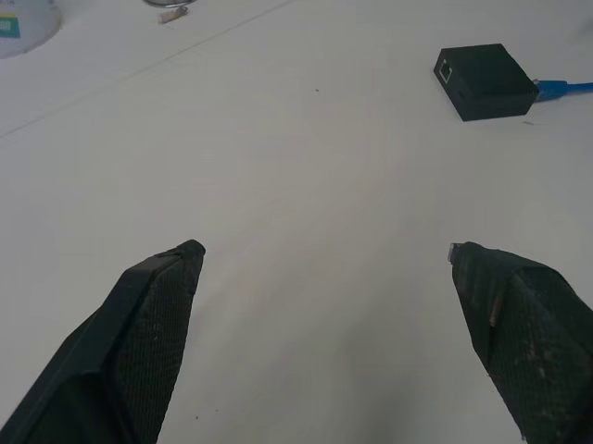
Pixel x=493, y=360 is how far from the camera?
79 mm
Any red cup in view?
Nope
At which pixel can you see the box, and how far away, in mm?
x=484, y=80, 232 mm
